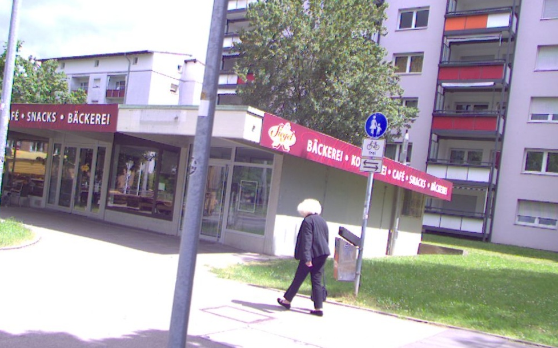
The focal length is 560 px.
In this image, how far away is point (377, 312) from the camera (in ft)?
28.3

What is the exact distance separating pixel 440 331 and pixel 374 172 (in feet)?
9.55

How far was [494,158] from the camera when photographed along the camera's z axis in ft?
104

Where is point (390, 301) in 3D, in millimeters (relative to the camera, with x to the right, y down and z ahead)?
(1795, 1992, 9105)

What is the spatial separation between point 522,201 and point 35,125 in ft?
85.3

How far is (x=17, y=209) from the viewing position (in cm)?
2063

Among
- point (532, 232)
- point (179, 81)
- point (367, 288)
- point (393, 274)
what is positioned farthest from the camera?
point (179, 81)

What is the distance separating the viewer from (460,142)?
3551 cm

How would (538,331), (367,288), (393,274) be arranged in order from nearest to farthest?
(538,331) → (367,288) → (393,274)

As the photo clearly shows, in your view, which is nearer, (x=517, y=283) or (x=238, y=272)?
(x=238, y=272)

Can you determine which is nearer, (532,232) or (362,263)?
(362,263)

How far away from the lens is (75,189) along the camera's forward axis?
20310 millimetres

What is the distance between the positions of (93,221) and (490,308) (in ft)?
45.2

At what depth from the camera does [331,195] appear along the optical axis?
17.6 meters

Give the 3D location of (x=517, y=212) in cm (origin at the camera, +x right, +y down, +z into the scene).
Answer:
(1323, 213, 3218)

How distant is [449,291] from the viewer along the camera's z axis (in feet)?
38.3

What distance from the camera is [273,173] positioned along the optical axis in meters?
15.5

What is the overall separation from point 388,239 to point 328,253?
561 inches

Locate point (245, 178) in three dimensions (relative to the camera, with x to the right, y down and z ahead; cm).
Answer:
(-115, 16, 1882)

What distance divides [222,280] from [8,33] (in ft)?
17.6

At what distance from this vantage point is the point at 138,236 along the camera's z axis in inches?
631

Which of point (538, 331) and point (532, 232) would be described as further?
point (532, 232)

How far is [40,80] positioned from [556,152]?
46836 mm
